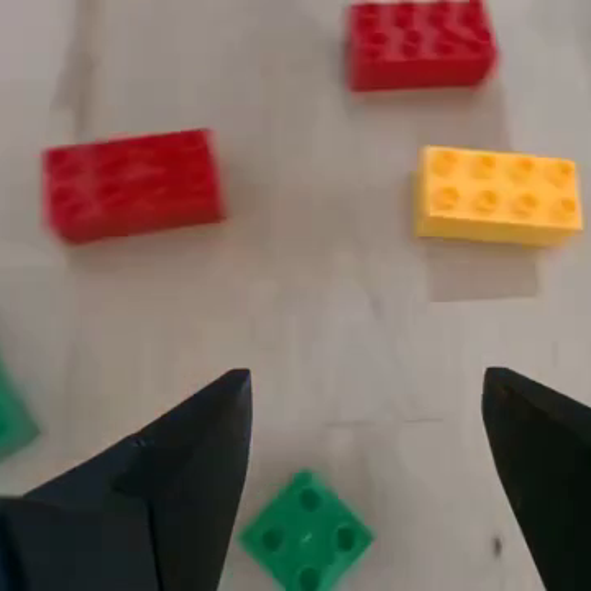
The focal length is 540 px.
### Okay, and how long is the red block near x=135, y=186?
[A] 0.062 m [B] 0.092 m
A

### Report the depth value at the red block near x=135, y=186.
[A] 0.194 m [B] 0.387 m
A

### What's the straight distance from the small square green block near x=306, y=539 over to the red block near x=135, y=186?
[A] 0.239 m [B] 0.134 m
B

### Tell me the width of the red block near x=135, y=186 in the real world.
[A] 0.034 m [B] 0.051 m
A

